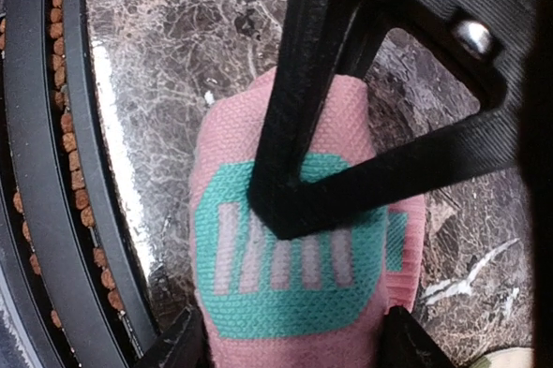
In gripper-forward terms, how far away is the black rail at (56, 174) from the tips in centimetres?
In the gripper's forward direction, the gap from the tips to the black rail at (56, 174) measures 3.7cm.

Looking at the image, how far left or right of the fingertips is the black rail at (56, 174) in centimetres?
Lining my fingers up with the black rail at (56, 174) takes a sideways move of 8.8cm left.

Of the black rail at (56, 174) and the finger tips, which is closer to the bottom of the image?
The finger tips are closer to the bottom edge than the black rail at (56, 174).

